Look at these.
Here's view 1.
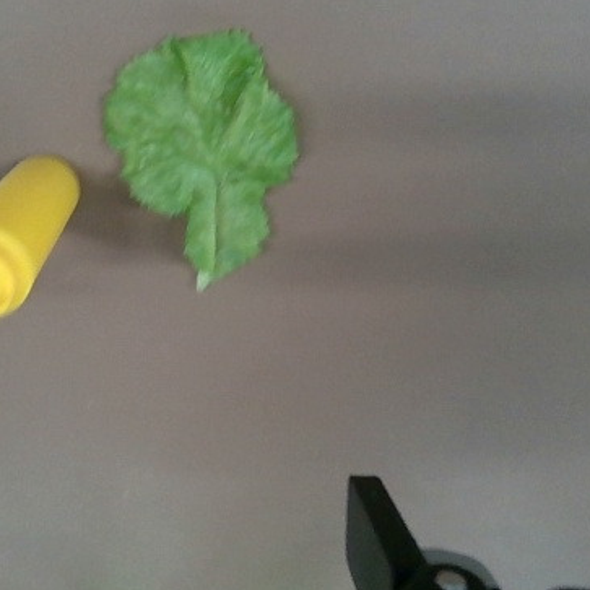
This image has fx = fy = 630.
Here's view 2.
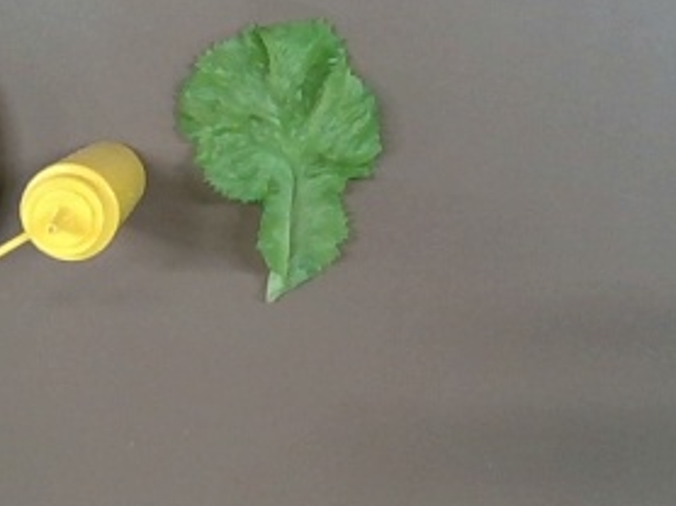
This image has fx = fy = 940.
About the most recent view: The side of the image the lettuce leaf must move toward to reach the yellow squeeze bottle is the left.
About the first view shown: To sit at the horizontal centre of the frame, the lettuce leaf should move right.
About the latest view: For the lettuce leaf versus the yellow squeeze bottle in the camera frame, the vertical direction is up.
